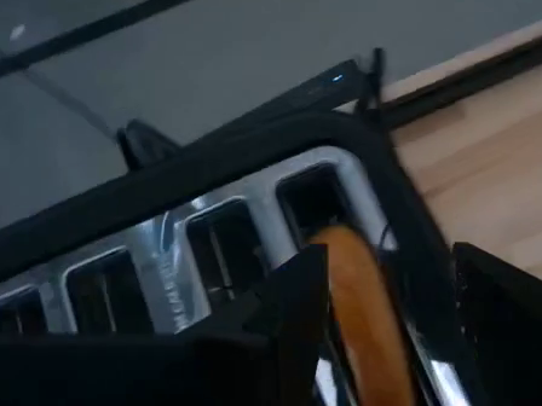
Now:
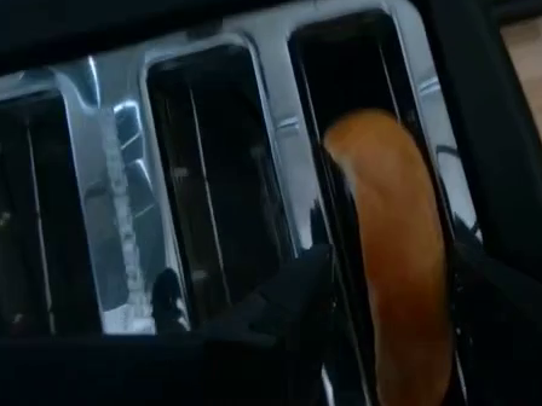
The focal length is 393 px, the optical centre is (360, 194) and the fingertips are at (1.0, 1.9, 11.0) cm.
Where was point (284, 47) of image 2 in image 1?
[271, 195]
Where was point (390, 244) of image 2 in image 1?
[357, 316]
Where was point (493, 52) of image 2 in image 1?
[395, 178]
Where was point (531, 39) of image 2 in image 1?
[459, 117]
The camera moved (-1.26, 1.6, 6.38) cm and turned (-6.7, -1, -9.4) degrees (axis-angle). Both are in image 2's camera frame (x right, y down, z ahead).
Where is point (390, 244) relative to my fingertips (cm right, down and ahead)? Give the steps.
Match in image 1: (357, 316)
Lens distortion: small
With the camera's turn undone = (357, 316) rotated by (6.7, 1, 9.4) degrees = (348, 266)
Disparity in x = 348 - 390 = -42 px
Pixels from centre = 348 - 360 = -12 px
Depth = (focal length * move right - pixels from centre * move ahead) / disparity = (393 * (-1.26) - (-12) * 6.38) / (-42) = (-495.18 - (-76.56)) / (-42) = -418.62 / (-42) = 10.0 cm
Right of the camera = (x - centre x) * depth / focal length = (390 - 360) * 10.0 / 393 = 0.8 cm
Down from the camera = (y - centre y) * depth / focal length = (244 - 194) * 10.0 / 393 = 1.3 cm
From the fingertips = (right, down, depth) - fingertips = (0.8, 1.3, 10.0) - (1.0, 1.9, 11.0) = (-0.2, -0.6, -1.0) cm
Between the fingers? yes
